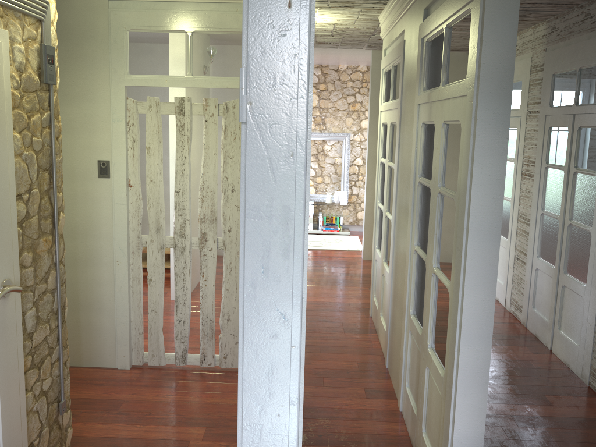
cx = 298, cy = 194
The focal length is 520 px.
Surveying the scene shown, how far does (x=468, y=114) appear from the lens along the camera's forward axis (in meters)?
2.20

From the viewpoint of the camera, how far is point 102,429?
325cm

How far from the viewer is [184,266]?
396 centimetres

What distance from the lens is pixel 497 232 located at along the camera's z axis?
2179mm

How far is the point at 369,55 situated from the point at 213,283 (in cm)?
500

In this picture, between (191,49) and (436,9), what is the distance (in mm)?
1746

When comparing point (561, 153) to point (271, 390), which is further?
point (561, 153)

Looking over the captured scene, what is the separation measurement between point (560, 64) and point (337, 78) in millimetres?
4963

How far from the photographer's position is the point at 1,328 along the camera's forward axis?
83.6 inches

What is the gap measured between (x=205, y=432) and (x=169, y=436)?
8.7 inches

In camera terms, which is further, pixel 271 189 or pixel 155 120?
pixel 155 120

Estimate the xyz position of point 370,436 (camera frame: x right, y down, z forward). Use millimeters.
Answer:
(457, 1524, 3252)

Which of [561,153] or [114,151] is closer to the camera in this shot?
[114,151]

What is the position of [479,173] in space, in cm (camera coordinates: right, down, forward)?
(76, -9, 215)

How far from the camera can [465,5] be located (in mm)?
2319

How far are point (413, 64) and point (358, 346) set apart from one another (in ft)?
8.18

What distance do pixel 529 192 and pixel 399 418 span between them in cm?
279

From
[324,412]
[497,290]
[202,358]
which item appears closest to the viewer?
[324,412]

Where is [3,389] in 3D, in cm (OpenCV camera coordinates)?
(-123, 81, 215)

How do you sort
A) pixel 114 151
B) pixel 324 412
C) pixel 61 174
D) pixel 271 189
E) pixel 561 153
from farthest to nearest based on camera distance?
pixel 561 153 → pixel 114 151 → pixel 324 412 → pixel 61 174 → pixel 271 189

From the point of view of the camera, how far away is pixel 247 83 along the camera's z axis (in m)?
0.94

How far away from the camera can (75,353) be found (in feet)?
13.3

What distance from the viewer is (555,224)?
4.60 m
